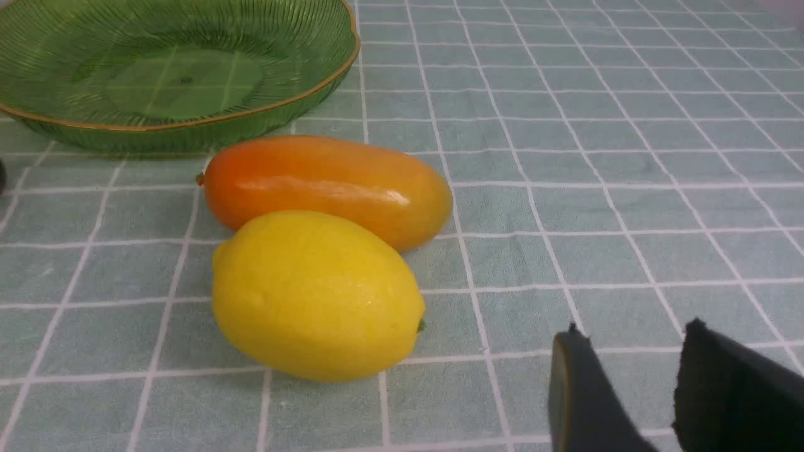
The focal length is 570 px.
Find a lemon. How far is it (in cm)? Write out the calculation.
Pixel: (314, 295)
Edge pixels: (213, 270), (420, 322)
Span in pixels = sqrt((420 - 213)^2 + (322 - 270)^2) = 213 px
Real span ≈ 8.2 cm
Distance = focal length * real span / span in pixels = 570 * 8.2 / 213 = 21.9 cm
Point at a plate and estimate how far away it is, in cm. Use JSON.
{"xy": [188, 69], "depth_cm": 42.1}
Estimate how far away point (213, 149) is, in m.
0.347
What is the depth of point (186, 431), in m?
0.223
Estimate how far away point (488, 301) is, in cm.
28.1
